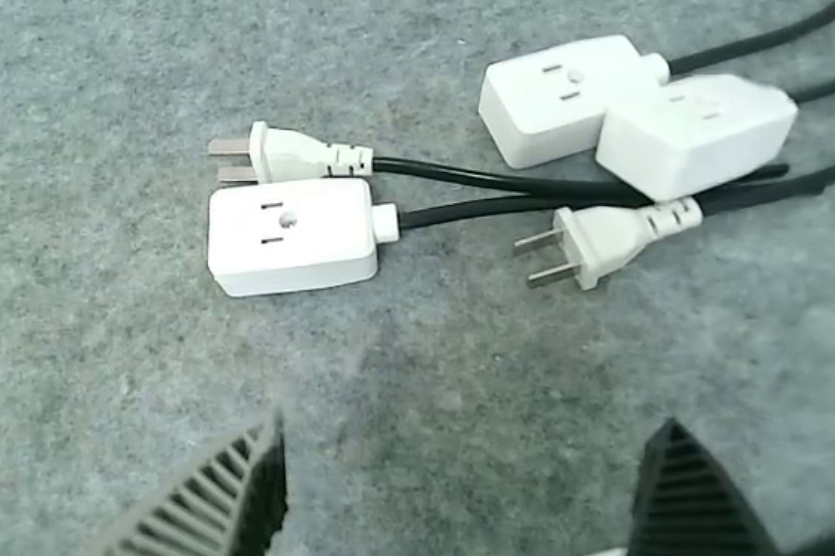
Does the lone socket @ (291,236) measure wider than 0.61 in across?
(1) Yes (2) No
1
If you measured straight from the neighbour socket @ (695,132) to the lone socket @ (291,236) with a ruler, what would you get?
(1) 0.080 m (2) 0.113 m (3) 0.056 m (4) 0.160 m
2
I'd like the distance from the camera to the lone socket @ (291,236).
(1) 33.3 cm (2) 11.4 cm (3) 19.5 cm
3
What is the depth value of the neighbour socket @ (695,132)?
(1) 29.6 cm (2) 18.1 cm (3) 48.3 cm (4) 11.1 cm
2
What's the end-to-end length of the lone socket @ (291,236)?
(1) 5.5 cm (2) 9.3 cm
1
